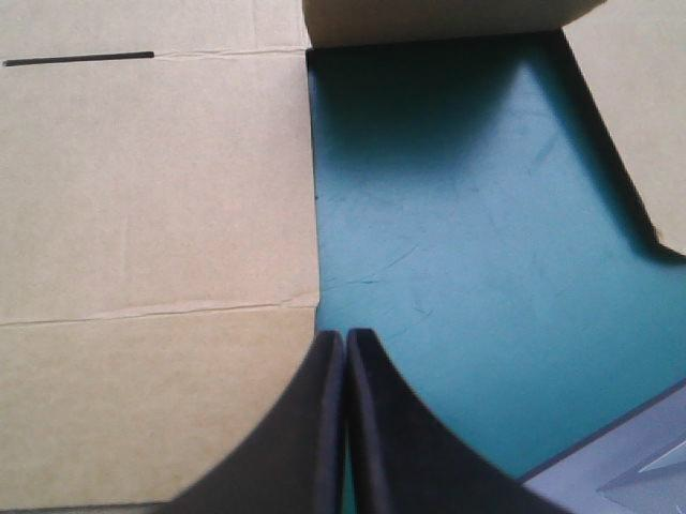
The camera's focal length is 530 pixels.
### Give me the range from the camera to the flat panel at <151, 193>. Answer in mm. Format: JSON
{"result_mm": 210}

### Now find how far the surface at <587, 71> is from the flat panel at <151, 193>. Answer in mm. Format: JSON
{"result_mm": 188}

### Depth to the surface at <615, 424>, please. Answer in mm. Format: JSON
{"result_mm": 199}

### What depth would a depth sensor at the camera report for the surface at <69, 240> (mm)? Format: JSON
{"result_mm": 204}

